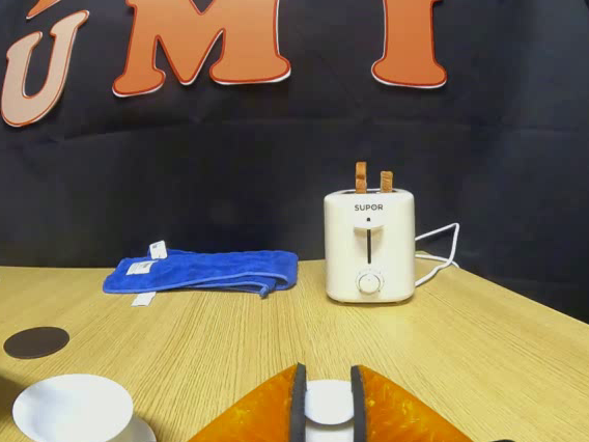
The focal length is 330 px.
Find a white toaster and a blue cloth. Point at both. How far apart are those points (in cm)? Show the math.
White toaster: at (369, 217), depth ≈ 42.1 cm
Blue cloth: at (259, 271), depth ≈ 55.2 cm
Gap in the image plane ≈ 19.4 cm
Depth gap = 55.2 − 42.1 = 13.1 cm
Total distance = √(gap in the image plane² + depth gap²) = √(19.4² + 13.1²) = 23.4 cm
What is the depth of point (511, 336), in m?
0.307
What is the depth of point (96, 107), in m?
0.549
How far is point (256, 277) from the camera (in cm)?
53.5
